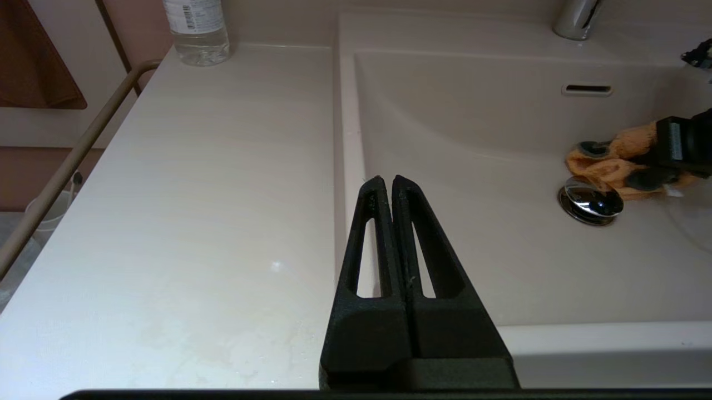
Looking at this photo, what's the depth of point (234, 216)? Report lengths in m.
0.31 m.

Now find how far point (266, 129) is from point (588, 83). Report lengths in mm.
392 mm.

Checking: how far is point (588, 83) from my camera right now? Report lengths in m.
0.44 m.

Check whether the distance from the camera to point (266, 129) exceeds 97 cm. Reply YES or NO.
NO.

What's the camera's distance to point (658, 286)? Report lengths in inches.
15 in.

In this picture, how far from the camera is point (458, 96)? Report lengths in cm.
45 cm.

